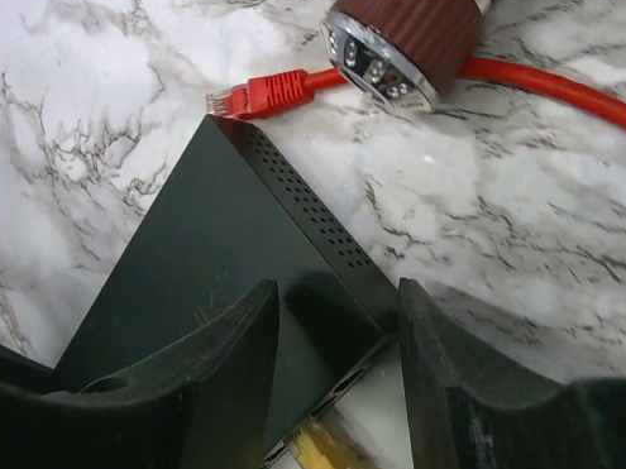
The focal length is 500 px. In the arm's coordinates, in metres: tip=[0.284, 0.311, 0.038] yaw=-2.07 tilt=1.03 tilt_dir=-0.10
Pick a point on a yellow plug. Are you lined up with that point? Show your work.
Yellow plug: pixel (324, 462)
Spot straight below the gripper: (337, 293)
Gap right in the picture ≈ -0.011 m
Gap up in the picture ≈ -0.056 m
Picture right, in the arm's axes = (cos(yaw), sin(yaw)) = (cos(-2.07), sin(-2.07)) = (-0.479, -0.878)
Picture up, in the arm's axes = (-sin(yaw), cos(yaw)) = (0.878, -0.479)
Move = gap right · picture right + gap up · picture up = -0.011 · (-0.479, -0.878) + (-0.056) · (0.878, -0.479) = (-0.044, 0.036) m
Goal = tip + move = (0.284, 0.311) + (-0.044, 0.036) = (0.240, 0.347) m
Length of the move = √((-0.044)² + 0.036²) = 0.057 m
Lined up (within 0.02 m)? 0.057 ≥ 0.02, so no
